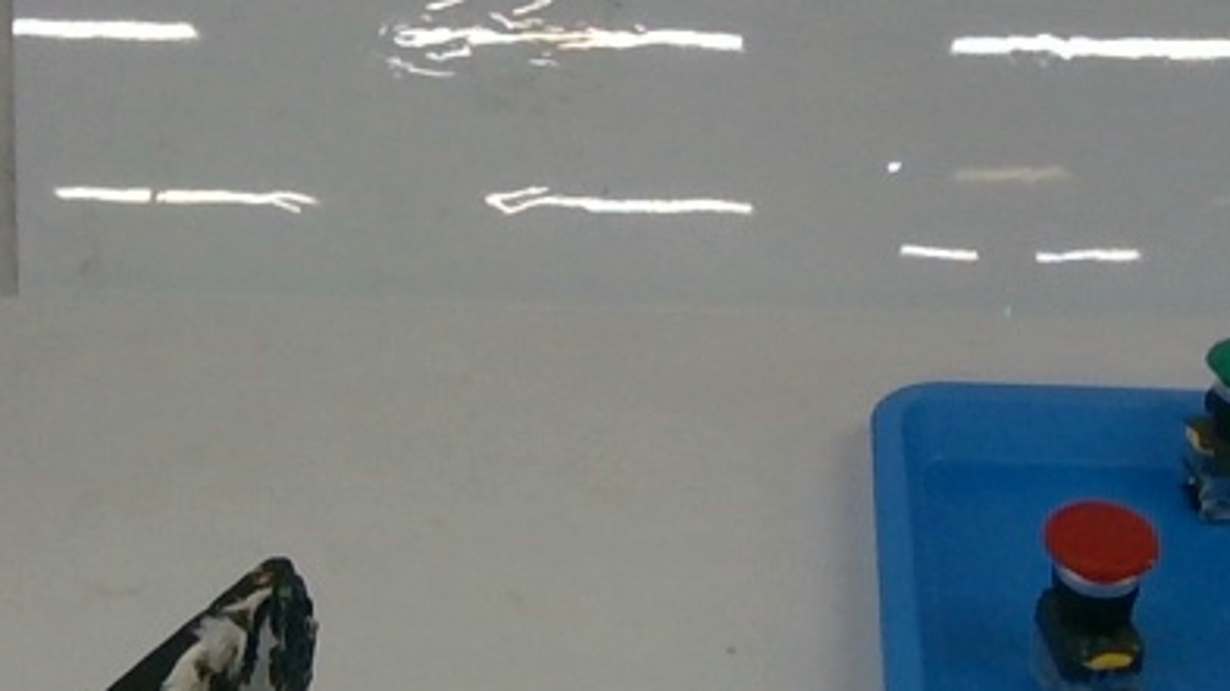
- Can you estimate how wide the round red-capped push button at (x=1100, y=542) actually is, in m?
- 0.04 m
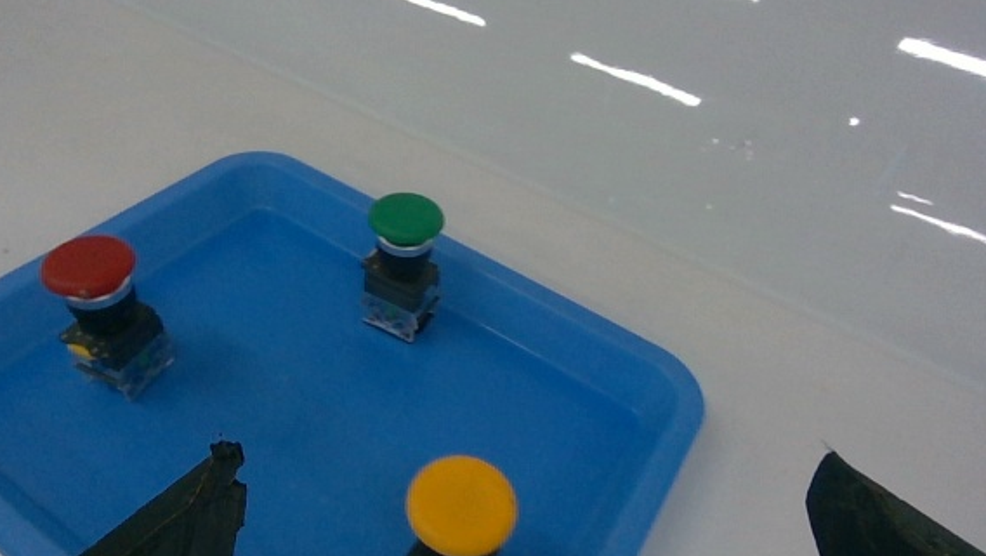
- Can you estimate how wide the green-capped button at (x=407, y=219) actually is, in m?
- 0.04 m
